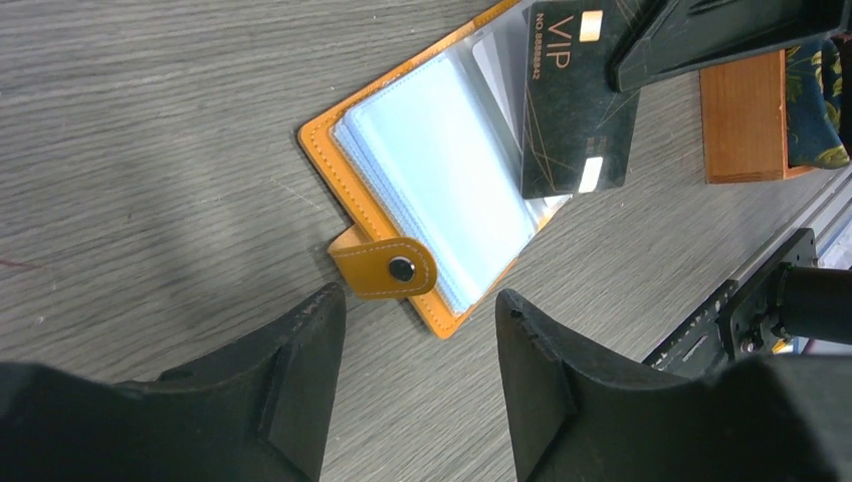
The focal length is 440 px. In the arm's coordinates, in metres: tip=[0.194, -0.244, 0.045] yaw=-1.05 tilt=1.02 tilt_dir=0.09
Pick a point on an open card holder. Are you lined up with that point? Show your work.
Open card holder: pixel (443, 171)
Going straight down, the gripper lands at: (418, 295)
Gap right in the image ≈ 0.023 m
Gap up in the image ≈ 0.048 m
Image right, in the arm's axes = (cos(yaw), sin(yaw)) = (cos(-1.05), sin(-1.05)) = (0.498, -0.867)
Image up, in the arm's axes = (-sin(yaw), cos(yaw)) = (0.867, 0.498)
Move = gap right × image right + gap up × image up = 0.023 × (0.498, -0.867) + 0.048 × (0.867, 0.498) = (0.053, 0.004) m
New position = tip + move = (0.194, -0.244) + (0.053, 0.004) = (0.247, -0.240) m
Length of the move = √(0.053² + 0.004²) = 0.053 m
Lined up (within 0.02 m)? 0.053 ≥ 0.02, so no
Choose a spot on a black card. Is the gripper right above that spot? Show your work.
Black card: pixel (577, 111)
Going straight down, the gripper lands at: (418, 295)
Gap right in the image ≈ 0.080 m
Gap up in the image ≈ 0.077 m
Image right, in the arm's axes = (cos(yaw), sin(yaw)) = (cos(-1.05), sin(-1.05)) = (0.498, -0.867)
Image up, in the arm's axes = (-sin(yaw), cos(yaw)) = (0.867, 0.498)
Move = gap right × image right + gap up × image up = 0.080 × (0.498, -0.867) + 0.077 × (0.867, 0.498) = (0.107, -0.031) m
New position = tip + move = (0.194, -0.244) + (0.107, -0.031) = (0.301, -0.275) m
Length of the move = √(0.107² + (-0.031)²) = 0.111 m
Lined up (within 0.02 m)? 0.111 ≥ 0.02, so no
